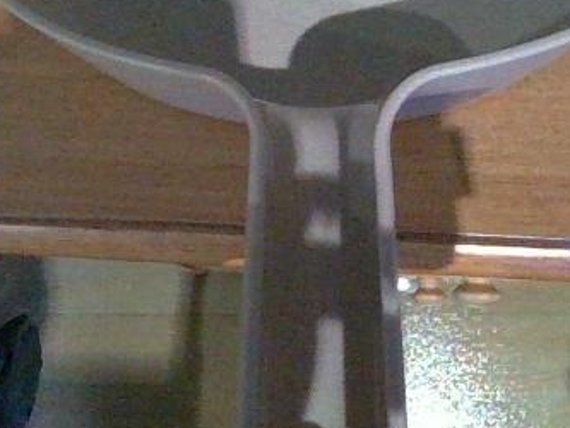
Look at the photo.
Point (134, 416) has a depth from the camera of 69.7 cm.
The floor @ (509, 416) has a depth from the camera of 68.5 cm.
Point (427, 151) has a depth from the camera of 21.3 cm.
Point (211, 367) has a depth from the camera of 70.1 cm.
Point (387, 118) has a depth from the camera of 14.1 cm.
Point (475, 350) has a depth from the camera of 69.8 cm.
